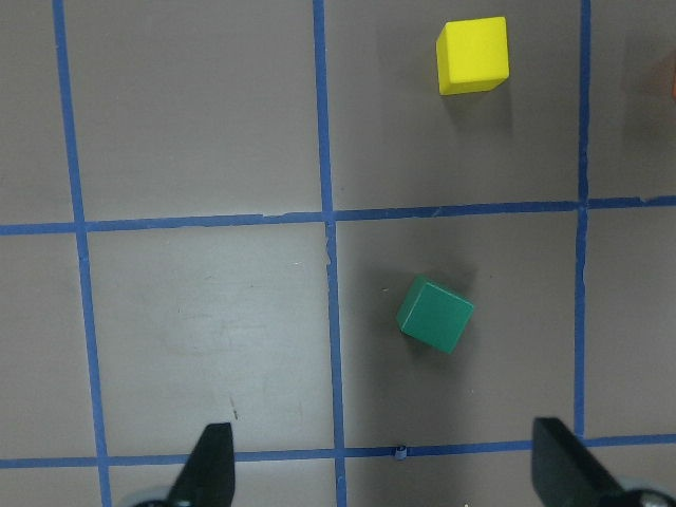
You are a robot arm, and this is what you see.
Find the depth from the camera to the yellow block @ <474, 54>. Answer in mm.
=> 416 millimetres
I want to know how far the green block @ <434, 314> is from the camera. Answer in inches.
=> 17.4 inches
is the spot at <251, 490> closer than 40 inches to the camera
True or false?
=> true
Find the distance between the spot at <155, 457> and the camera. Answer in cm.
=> 52.0 centimetres
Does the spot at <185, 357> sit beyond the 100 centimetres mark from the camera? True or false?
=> false
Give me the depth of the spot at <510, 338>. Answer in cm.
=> 49.3 centimetres
